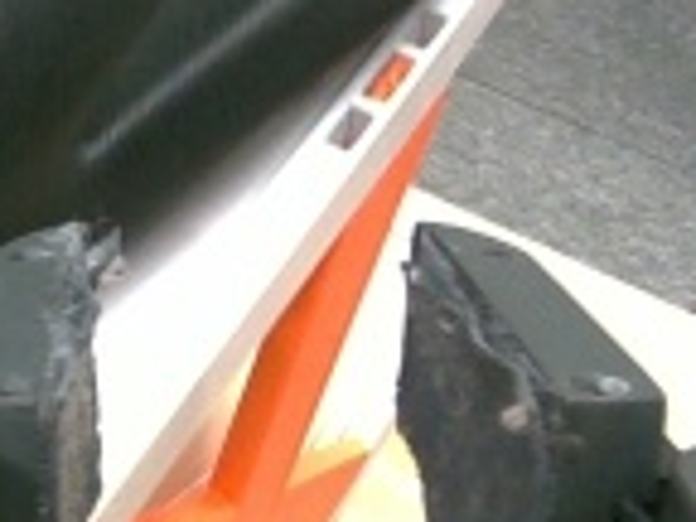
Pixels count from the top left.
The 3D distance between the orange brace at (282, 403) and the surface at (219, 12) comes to 2.9 in.
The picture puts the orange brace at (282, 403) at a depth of 7.5 in.
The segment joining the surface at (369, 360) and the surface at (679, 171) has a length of 40.2 in.
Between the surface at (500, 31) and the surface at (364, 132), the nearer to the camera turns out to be the surface at (364, 132).
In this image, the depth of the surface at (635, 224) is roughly 48.4 in.
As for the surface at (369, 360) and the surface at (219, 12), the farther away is the surface at (369, 360).
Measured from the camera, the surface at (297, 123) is 6.5 in away.
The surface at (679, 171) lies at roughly 50.3 in from the camera.
